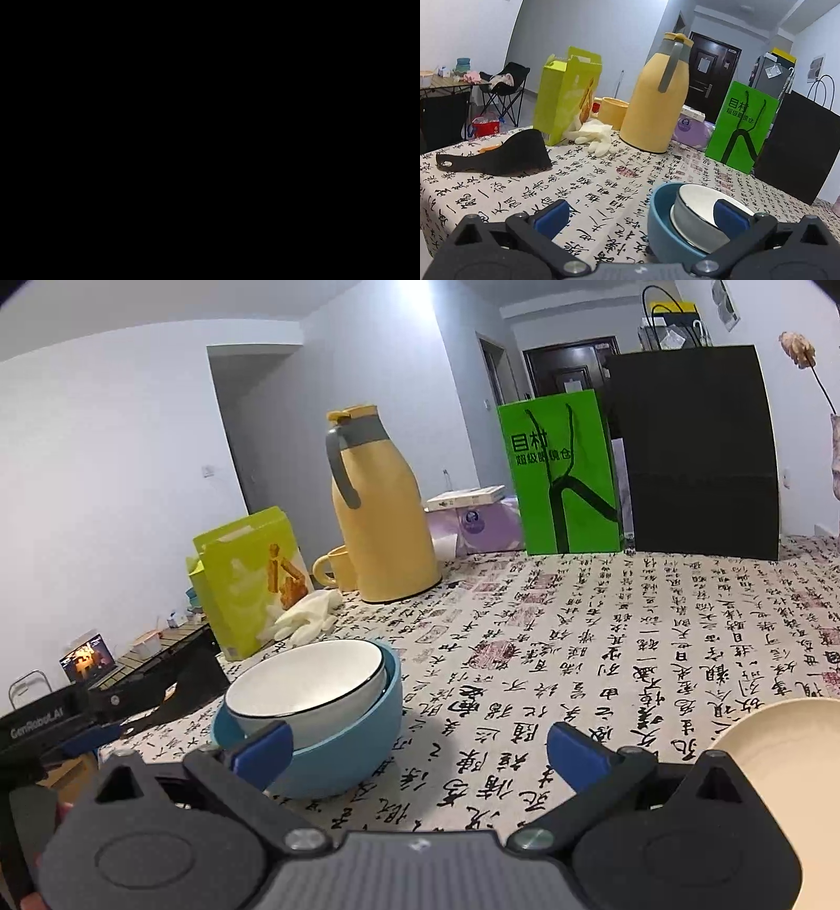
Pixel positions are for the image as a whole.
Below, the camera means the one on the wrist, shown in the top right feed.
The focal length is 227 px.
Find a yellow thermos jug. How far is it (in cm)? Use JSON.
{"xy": [658, 98], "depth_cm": 56.0}
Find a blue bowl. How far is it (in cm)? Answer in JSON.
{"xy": [661, 225], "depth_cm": 20.8}
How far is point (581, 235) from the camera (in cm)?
25.4
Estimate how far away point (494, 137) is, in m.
0.382
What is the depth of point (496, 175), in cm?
28.8
